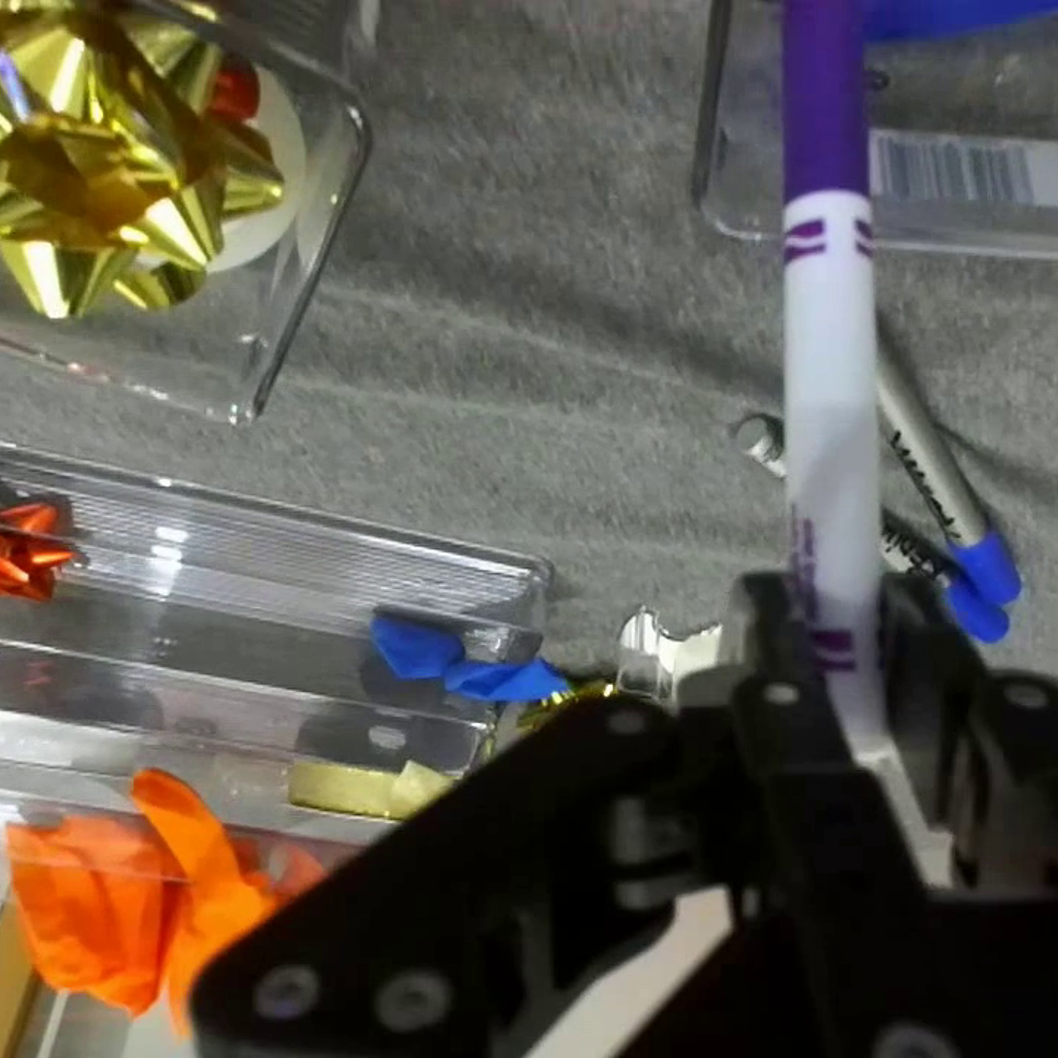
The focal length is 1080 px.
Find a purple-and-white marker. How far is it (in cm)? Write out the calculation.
Location: (830, 343)
Endpoints: (785, 380), (874, 377)
Apparent span = sqrt((874 - 785)^2 + (380 - 377)^2) = 89 px
Real span: about 1.3 cm
Distance = focal length * real span / apparent span = 1080 * 1.3 / 89 = 15.8 cm
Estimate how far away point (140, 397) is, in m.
0.37
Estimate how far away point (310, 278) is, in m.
0.24
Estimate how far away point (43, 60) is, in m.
0.18
